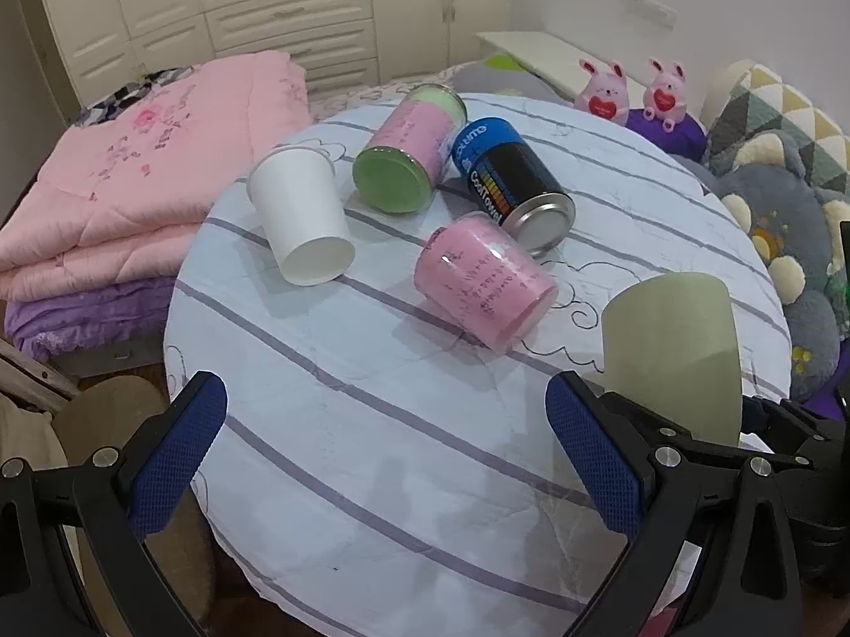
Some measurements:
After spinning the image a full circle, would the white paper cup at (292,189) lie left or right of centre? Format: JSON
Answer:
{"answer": "left"}
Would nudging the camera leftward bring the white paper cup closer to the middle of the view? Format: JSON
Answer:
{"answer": "yes"}
